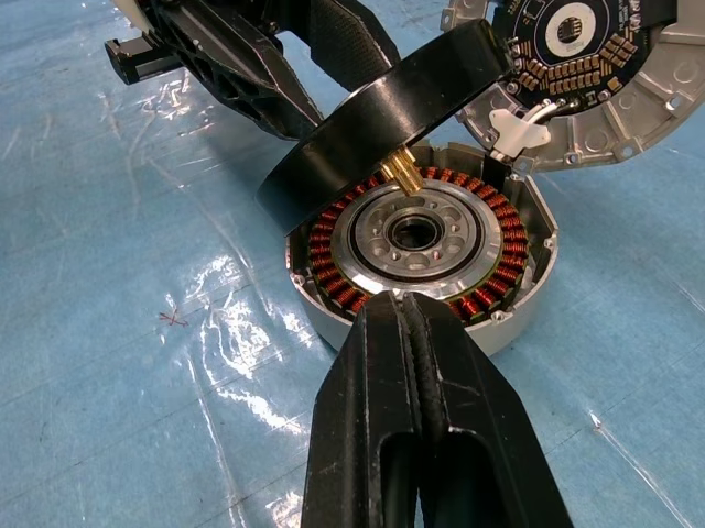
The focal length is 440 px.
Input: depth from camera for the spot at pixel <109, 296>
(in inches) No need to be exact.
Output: 8 in
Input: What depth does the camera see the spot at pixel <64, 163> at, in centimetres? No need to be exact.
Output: 26 cm
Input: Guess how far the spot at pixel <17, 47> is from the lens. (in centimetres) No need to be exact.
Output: 36 cm
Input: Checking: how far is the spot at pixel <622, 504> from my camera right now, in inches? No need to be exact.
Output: 5 in
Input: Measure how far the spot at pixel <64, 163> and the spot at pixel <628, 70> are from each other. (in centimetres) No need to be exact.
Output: 28 cm
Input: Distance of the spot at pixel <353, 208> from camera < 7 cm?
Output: No
